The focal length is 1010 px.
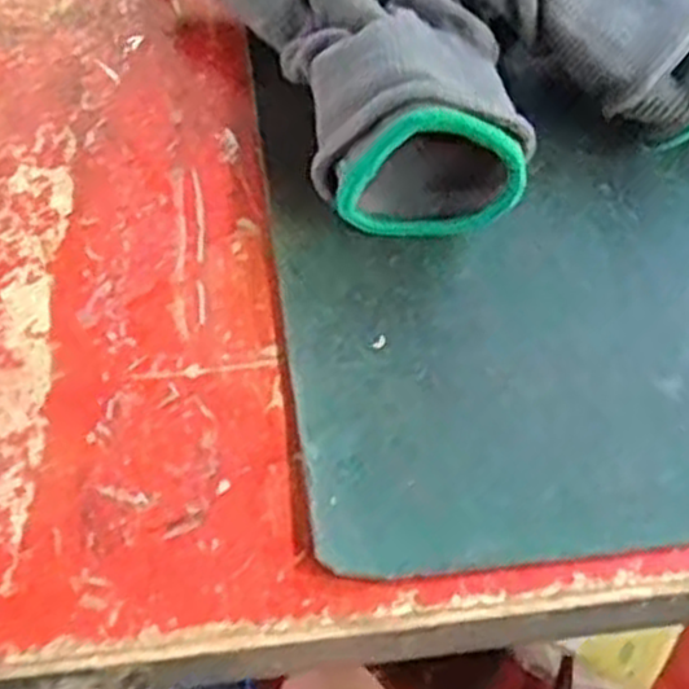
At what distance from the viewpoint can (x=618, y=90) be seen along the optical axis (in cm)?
33.6

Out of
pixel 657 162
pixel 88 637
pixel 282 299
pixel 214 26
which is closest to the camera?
pixel 88 637

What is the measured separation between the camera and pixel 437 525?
27.8cm

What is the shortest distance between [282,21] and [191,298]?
116mm

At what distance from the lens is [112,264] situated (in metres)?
0.330

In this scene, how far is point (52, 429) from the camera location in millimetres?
296

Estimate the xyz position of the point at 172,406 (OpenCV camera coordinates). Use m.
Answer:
(-0.051, 0.018, 0.300)

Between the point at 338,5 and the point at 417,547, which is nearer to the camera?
the point at 417,547

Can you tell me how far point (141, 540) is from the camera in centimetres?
27.6

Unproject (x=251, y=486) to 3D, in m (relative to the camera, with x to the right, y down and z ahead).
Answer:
(-0.026, 0.040, 0.286)

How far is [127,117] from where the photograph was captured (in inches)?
14.57

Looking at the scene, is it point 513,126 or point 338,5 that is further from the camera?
point 338,5

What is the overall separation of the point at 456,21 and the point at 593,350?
0.123 m

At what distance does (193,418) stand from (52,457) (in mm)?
41

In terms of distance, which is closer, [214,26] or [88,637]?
[88,637]

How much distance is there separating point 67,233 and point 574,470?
0.181 m

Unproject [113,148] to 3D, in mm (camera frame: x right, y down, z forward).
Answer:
(-82, -70, 361)

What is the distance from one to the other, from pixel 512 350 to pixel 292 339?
0.068 metres

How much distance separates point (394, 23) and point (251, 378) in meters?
0.126

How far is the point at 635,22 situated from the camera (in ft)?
1.095

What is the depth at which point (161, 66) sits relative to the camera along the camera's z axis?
38.6 centimetres

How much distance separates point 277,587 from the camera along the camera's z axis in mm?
269

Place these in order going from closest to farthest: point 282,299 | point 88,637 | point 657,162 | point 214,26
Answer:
point 88,637
point 282,299
point 657,162
point 214,26
